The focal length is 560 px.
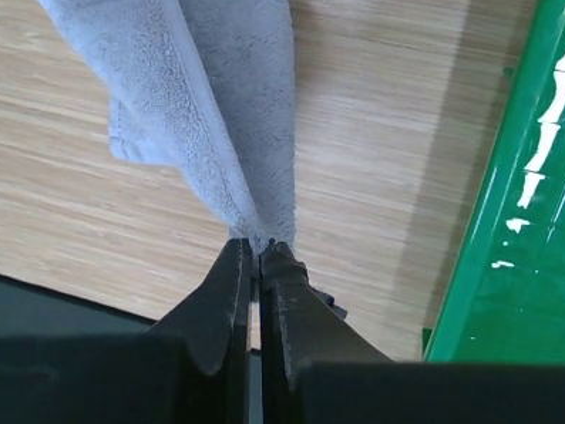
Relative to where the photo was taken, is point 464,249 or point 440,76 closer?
point 464,249

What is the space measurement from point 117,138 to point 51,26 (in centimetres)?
7.4

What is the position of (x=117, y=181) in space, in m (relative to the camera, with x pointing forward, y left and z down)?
(0.331, 0.099, -0.019)

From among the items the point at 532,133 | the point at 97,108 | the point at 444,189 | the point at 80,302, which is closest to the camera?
the point at 532,133

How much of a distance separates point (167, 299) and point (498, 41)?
0.805 ft

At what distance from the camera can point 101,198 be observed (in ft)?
1.112

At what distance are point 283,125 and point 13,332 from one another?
0.955ft

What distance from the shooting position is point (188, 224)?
33.4 centimetres

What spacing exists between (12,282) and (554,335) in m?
0.346

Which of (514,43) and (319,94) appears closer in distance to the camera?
(514,43)

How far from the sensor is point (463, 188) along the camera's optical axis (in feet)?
0.943

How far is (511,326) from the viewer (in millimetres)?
313

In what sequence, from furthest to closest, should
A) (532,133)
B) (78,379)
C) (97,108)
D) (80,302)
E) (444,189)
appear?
(80,302) → (97,108) → (444,189) → (532,133) → (78,379)

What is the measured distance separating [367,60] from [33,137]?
0.204 m

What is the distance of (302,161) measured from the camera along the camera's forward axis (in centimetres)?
30.0

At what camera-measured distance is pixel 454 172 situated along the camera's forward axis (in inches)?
11.22

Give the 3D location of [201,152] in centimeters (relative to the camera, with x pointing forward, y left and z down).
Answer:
(19.0, 2.8, -2.0)

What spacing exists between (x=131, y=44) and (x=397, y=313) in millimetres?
209

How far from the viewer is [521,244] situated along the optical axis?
29.1 centimetres

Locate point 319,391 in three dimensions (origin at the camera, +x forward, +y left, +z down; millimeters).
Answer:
(35, -2, 11)

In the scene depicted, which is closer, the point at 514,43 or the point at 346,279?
the point at 514,43

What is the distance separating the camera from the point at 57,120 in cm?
32.2

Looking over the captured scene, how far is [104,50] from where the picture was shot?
232 mm
